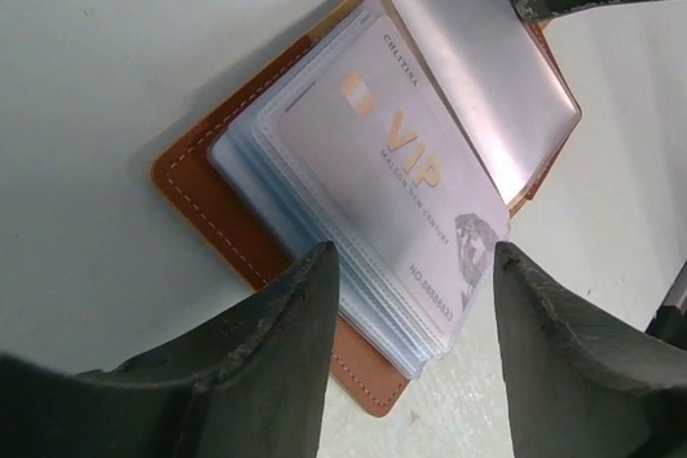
Tell me which way, left or right, the TCP should go for the card holder at (190, 183). left
Relative to the gripper, how far over to the left or right is the wallet at (515, 109)? No need to be exact. right: 0.04 m
Along the approach direction, how far must the gripper still advance to reach the wallet at (515, 109)? No need to be exact. 0.08 m
